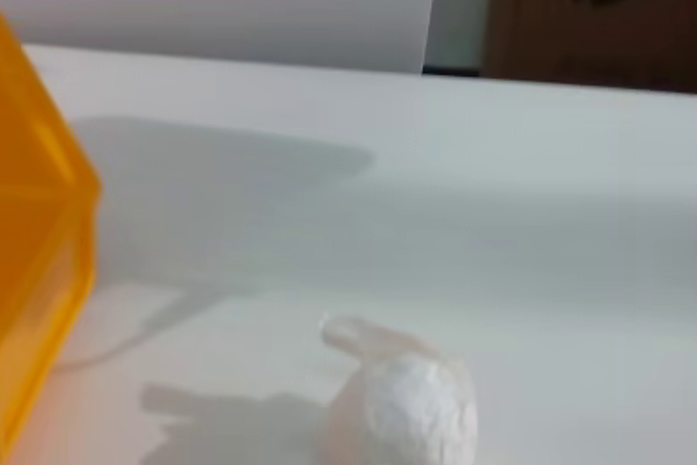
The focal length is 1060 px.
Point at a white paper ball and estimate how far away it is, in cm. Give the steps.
Position in the image: (400, 430)
Opposite edges: (324, 415), (478, 417)
Span in the image = √((478 - 324)² + (417 - 415)²) = 154 px
True span ≈ 4.9 cm
Depth = focal length × true span / span in the image = 1060 × 4.9 / 154 = 33.7 cm
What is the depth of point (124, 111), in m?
0.611
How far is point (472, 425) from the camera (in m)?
0.333
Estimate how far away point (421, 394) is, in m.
0.326
